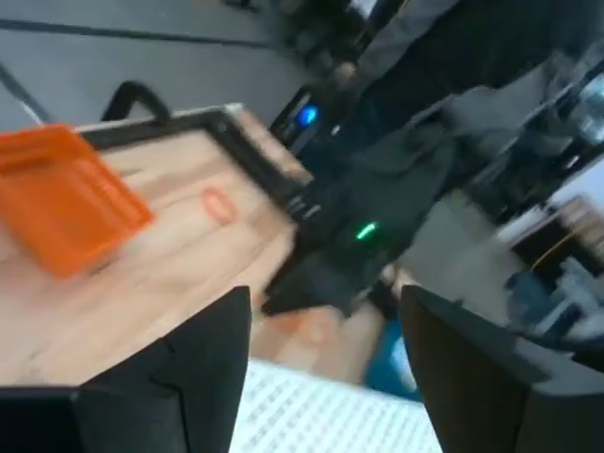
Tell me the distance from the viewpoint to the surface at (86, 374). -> Roughly 355 millimeters.
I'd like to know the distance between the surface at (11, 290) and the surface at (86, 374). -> Roughly 102 millimeters.
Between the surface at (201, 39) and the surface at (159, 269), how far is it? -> Roughly 3254 millimeters.
